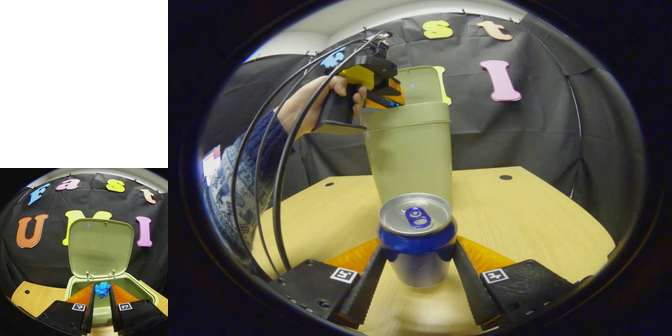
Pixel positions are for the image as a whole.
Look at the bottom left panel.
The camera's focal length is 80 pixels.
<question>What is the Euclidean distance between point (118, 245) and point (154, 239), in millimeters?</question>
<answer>539</answer>
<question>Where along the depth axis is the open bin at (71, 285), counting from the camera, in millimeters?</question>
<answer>182</answer>
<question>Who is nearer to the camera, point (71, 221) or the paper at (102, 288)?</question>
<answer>paper at (102, 288)</answer>
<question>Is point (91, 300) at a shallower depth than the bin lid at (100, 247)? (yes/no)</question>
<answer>yes</answer>
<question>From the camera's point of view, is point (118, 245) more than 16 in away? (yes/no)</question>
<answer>no</answer>
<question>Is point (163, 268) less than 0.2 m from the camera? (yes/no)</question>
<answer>no</answer>
